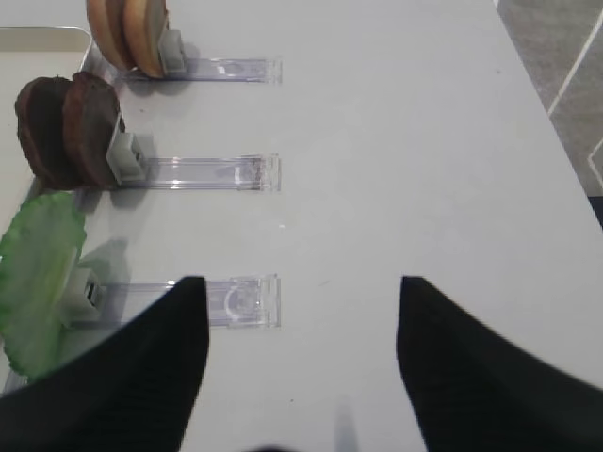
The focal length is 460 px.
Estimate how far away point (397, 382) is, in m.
0.31
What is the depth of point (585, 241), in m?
0.38
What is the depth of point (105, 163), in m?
0.37
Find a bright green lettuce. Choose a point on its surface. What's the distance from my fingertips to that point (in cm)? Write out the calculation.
Where the fingertips would meet: pixel (302, 305), depth: about 12.2 cm
Bright green lettuce: pixel (42, 242), depth: about 27.5 cm
Ahead = object depth - fingertip depth = 27.5 - 12.2 = 15.3 cm
Right of the fingertips: about -15.5 cm
Down from the fingertips: about -0.7 cm
Distance = sqrt(ahead^2 + right^2 + down^2) = sqrt(15.3^2 + (-15.5)^2 + (-0.7)^2) = 21.8 cm
